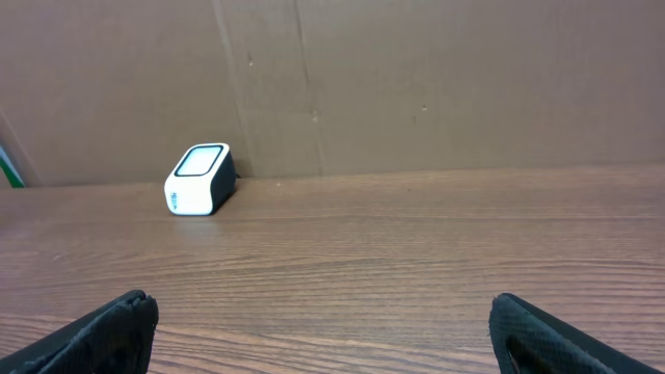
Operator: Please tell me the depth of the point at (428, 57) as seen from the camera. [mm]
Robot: 537 mm
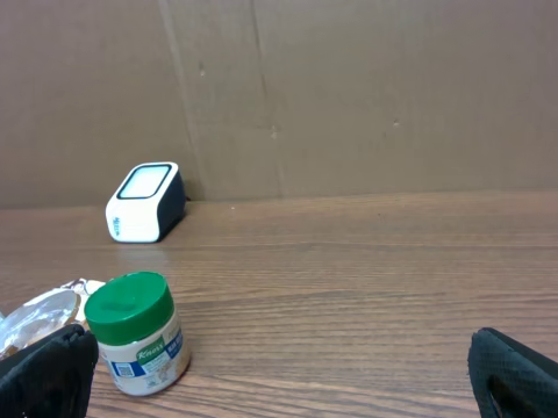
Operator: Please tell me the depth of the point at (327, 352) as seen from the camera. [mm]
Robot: 333 mm
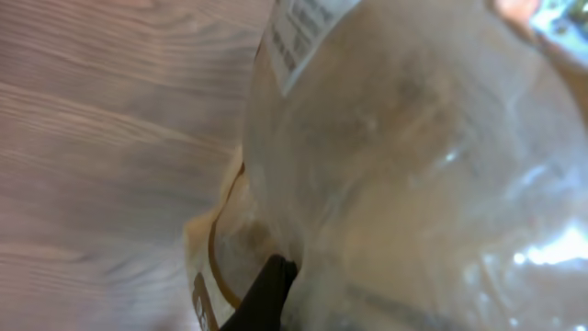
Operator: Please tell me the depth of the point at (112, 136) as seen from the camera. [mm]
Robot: 318 mm
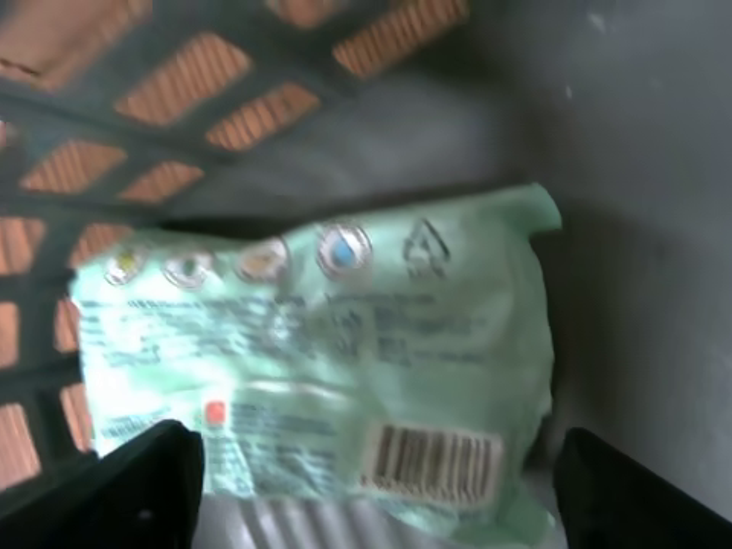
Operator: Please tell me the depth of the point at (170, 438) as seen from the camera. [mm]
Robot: 88 mm
